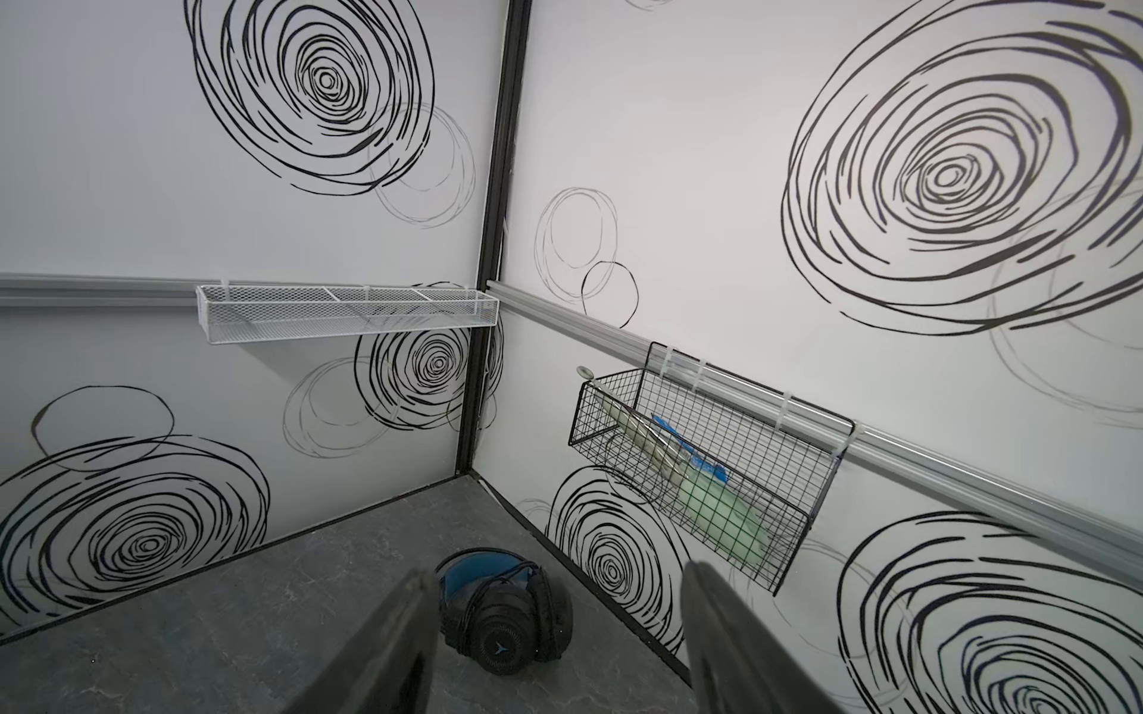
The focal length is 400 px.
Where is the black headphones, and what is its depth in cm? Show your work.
Location: (506, 606)
Edge pixels: (499, 549), (512, 673)
Apparent size = √((512 − 499)² + (673 − 549)²) = 125 px
Real size ≈ 18.0 cm
Distance from the camera = focal length × real size ÷ apparent size = 400 × 18.0 ÷ 125 = 57.6 cm
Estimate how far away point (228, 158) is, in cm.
52.7
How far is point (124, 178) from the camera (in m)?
0.47
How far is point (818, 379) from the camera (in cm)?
48.2
